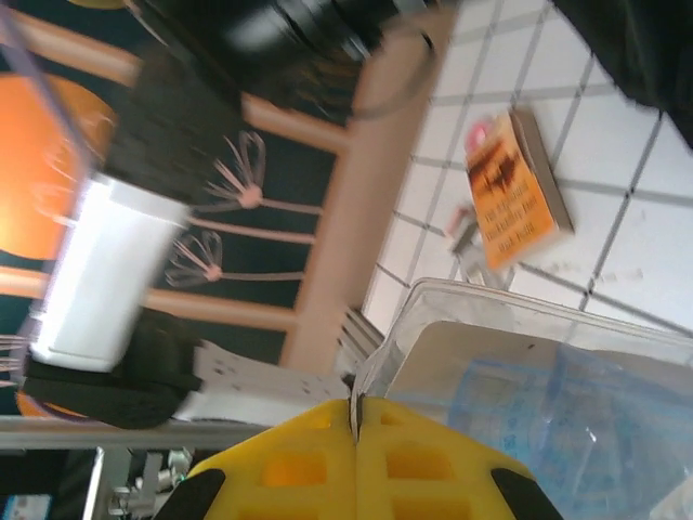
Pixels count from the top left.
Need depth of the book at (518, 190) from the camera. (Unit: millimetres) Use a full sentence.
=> The range from the camera to the book at (518, 190) is 482 mm.
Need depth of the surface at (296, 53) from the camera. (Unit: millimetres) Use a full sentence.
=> The range from the camera to the surface at (296, 53) is 206 mm.
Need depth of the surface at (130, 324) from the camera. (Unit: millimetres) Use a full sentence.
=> The range from the camera to the surface at (130, 324) is 314 mm.
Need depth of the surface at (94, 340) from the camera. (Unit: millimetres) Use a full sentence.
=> The range from the camera to the surface at (94, 340) is 311 mm.
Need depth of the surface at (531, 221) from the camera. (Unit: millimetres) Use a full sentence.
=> The range from the camera to the surface at (531, 221) is 460 mm.
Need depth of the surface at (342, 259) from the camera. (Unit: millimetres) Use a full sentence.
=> The range from the camera to the surface at (342, 259) is 828 mm.
